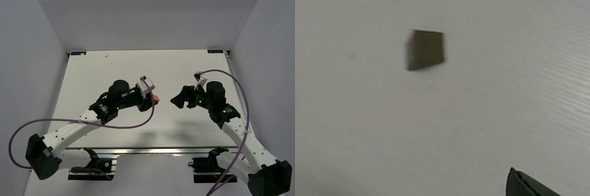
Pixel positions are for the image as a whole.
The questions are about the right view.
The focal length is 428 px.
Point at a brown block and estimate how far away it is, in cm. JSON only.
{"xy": [426, 48], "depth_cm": 37.6}
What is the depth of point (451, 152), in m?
0.360
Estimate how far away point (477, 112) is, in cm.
35.4
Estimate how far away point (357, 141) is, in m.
0.414
